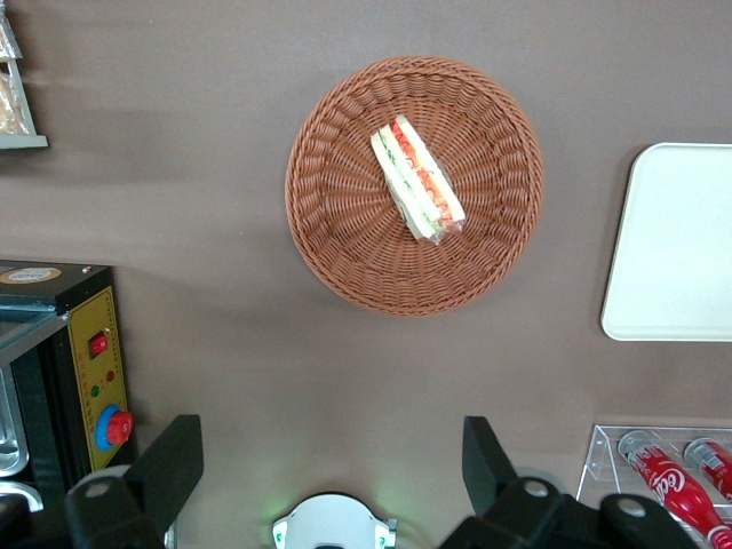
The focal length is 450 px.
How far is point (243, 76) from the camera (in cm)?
51.2
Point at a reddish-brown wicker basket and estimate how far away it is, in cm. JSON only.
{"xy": [355, 240], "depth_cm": 56.4}
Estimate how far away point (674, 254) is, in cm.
58.9
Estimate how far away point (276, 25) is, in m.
0.496
